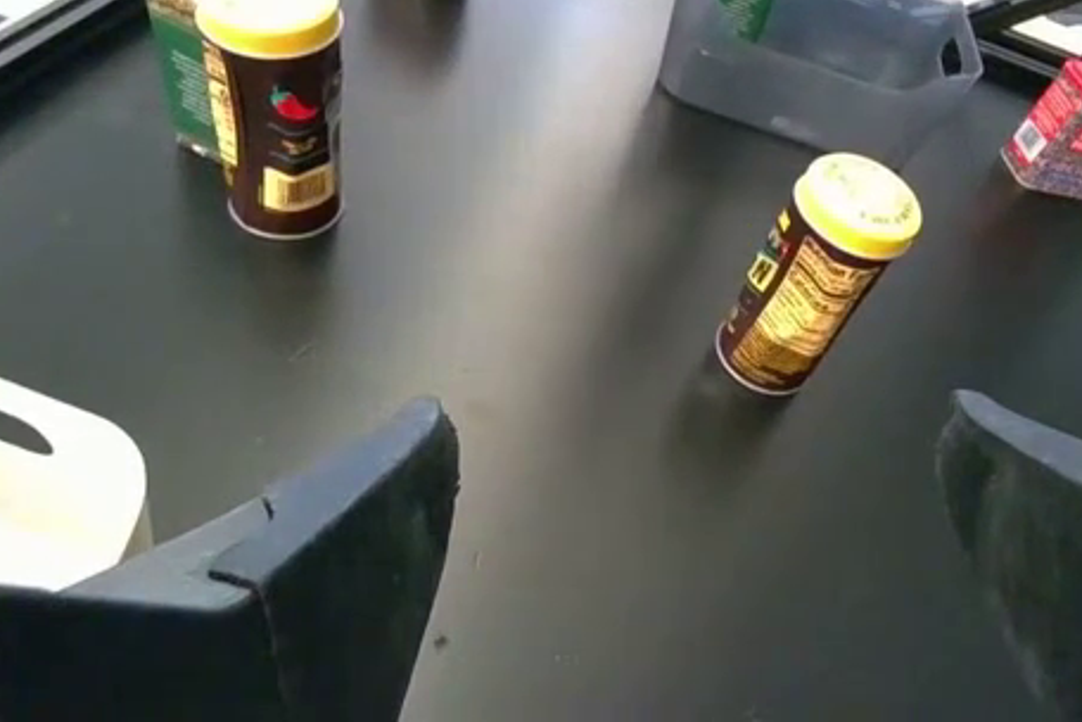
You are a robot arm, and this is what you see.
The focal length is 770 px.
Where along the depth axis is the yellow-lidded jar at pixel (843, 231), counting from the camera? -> about 31.0 cm
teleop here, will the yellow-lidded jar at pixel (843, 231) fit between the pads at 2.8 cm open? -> no
